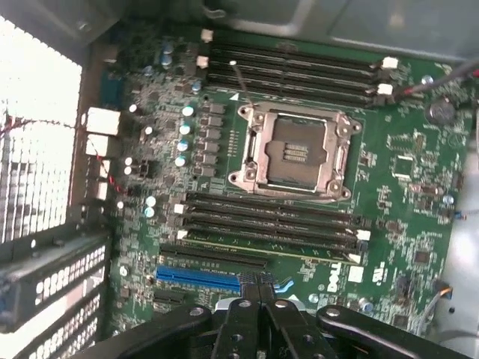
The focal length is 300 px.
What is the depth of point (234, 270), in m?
0.25
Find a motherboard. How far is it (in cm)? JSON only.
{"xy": [397, 188], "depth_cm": 24.7}
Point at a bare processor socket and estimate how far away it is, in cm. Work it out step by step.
Location: (293, 153)
Edges: (244, 146), (346, 159)
Size in the image = √((346 - 244)² + (159 - 146)²) = 103 px
True size ≈ 8.4 cm
Distance from the camera = focal length × true size / size in the image = 300 × 8.4 / 103 = 24.5 cm
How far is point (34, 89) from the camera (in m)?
0.16
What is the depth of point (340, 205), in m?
0.25
